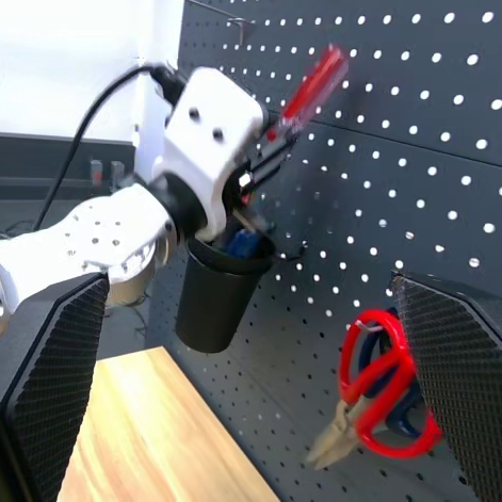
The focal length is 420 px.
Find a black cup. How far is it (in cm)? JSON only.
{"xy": [220, 282], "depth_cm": 34.3}
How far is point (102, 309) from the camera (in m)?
0.102
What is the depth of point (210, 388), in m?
0.554
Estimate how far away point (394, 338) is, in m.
0.249
